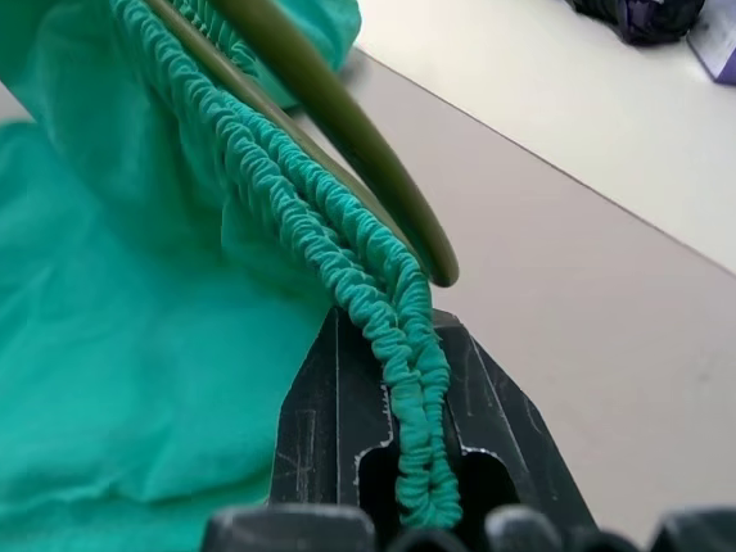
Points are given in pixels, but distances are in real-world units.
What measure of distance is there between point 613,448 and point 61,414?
19.2 cm

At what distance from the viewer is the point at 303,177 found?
0.078m

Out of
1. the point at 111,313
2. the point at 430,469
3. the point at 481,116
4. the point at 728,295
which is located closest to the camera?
the point at 430,469

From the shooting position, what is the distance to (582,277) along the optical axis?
23.9cm

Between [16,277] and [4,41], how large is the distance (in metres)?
0.088

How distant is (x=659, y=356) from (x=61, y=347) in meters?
0.236

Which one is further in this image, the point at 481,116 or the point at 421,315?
the point at 481,116

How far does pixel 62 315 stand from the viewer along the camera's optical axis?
0.191 metres

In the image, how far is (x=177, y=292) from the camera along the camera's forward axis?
196 mm

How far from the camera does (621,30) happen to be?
1.412ft

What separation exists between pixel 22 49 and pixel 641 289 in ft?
0.872

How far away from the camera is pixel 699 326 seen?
225mm

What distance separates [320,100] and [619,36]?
1.486 feet

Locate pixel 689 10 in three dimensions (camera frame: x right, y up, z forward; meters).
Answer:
(0.266, 0.220, 0.430)

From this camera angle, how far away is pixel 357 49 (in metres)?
0.376

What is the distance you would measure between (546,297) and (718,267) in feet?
0.313

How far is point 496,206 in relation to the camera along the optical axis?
0.269 m

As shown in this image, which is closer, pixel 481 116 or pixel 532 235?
pixel 532 235

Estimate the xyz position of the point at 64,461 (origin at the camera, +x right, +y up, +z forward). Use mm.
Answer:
(-94, -57, 151)

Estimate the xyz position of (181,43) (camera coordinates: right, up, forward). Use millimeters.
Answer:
(-34, 42, 90)

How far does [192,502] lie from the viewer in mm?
151

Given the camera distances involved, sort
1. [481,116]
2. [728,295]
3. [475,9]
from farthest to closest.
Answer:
[475,9] > [481,116] > [728,295]

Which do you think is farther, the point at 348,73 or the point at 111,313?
the point at 348,73
